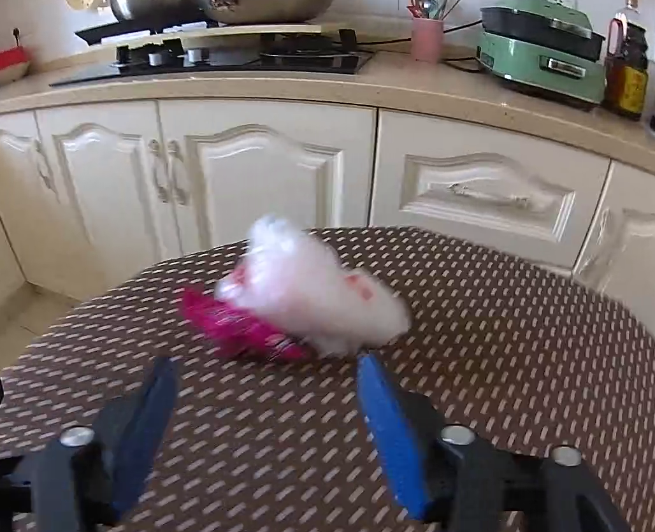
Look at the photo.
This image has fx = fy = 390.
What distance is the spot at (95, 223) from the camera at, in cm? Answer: 87.8 centimeters
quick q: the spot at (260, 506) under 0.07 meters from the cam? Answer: nope
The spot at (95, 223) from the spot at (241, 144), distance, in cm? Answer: 50.4 centimeters
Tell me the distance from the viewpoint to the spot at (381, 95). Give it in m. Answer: 0.546 meters
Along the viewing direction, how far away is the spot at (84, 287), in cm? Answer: 106.4 centimeters
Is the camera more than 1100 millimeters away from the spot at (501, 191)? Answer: nope
